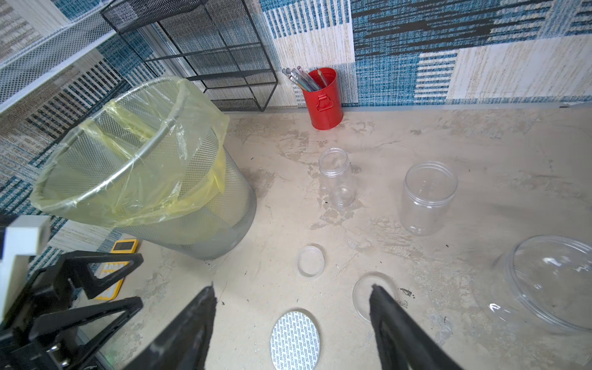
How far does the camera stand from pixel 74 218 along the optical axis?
0.267 meters

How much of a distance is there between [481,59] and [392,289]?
465mm

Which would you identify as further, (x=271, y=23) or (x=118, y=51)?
(x=118, y=51)

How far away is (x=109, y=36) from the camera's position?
1.802ft

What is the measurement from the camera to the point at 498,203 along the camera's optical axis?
350mm

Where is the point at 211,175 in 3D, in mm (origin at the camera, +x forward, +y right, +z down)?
(353, -137, -11)

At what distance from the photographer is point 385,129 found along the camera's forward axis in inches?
20.23

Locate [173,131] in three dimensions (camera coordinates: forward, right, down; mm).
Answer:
(276, -158, -64)

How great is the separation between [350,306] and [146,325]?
429 millimetres

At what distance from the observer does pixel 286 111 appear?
27.20 inches

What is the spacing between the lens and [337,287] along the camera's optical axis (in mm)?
365

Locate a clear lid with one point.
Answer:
(361,295)

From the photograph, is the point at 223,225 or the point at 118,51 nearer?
the point at 223,225

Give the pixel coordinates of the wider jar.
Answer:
(551, 282)

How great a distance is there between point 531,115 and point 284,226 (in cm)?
53.8

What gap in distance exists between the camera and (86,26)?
54.2 centimetres

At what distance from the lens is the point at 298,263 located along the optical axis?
0.410m

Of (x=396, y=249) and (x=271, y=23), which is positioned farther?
(x=271, y=23)

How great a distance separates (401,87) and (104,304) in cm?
67.0
